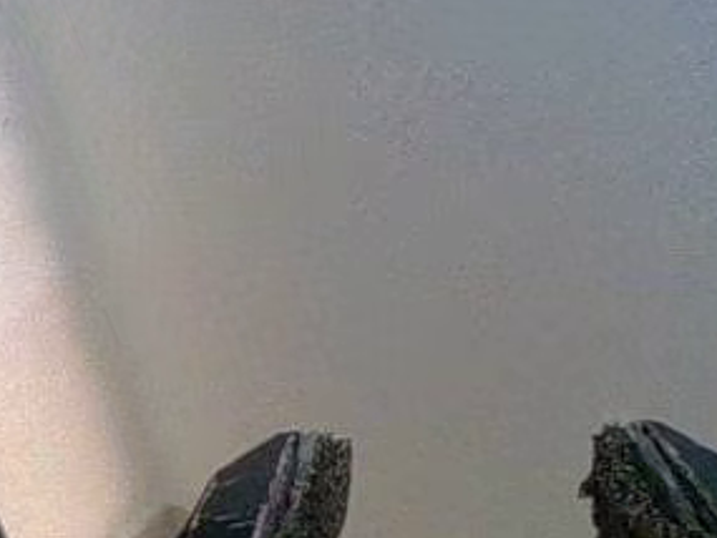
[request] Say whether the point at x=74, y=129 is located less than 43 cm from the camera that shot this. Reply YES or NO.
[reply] NO
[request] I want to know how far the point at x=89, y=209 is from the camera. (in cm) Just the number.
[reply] 83.8
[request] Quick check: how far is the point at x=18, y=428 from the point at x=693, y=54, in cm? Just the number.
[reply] 63.6
